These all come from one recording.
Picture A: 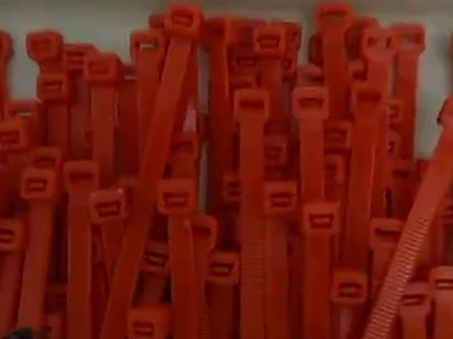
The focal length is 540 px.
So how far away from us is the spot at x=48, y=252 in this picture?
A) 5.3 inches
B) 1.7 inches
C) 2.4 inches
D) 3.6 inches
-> A
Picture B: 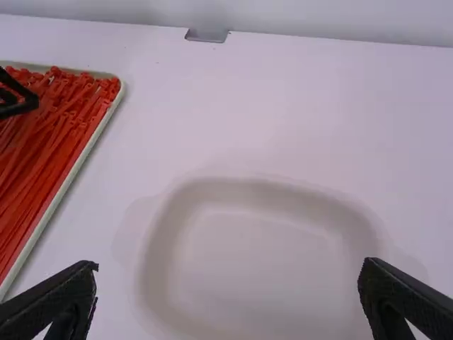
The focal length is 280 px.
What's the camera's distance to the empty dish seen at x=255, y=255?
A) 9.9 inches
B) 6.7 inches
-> A
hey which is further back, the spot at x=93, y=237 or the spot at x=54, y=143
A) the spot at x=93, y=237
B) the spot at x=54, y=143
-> B
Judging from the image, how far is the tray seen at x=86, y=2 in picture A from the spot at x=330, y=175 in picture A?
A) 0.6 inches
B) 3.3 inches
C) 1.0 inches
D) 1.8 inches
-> B
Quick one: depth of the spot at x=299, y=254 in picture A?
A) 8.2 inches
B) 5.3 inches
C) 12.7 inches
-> B
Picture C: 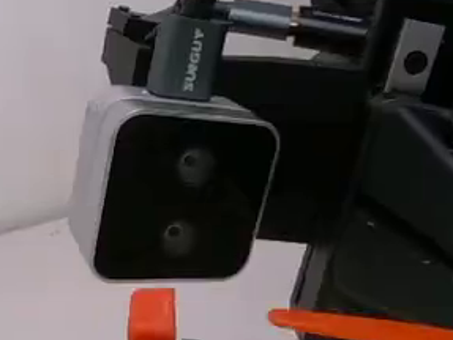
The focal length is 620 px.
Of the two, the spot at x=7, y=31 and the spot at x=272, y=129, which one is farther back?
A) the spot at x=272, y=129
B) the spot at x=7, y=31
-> B
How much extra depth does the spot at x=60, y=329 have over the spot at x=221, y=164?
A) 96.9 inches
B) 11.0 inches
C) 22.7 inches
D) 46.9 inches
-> C
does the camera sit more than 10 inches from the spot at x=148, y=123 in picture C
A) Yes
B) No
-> B
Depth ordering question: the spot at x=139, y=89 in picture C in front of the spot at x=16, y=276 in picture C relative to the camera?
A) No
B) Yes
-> B
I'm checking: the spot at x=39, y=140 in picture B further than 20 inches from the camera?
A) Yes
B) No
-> B
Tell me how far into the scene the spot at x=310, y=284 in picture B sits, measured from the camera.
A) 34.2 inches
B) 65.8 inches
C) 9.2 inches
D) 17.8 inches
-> C
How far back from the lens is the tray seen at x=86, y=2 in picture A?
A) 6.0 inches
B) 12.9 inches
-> A
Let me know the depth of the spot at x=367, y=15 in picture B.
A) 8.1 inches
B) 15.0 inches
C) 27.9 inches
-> B
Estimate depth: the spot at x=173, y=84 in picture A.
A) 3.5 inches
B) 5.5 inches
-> B
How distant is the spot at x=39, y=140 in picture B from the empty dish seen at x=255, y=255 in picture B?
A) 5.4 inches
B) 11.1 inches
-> B
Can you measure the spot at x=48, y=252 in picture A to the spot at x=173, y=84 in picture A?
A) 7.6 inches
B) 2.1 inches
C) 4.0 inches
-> B
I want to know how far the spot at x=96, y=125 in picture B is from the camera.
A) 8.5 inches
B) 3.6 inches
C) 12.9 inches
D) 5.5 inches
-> C
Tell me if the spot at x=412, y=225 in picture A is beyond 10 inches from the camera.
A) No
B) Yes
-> A
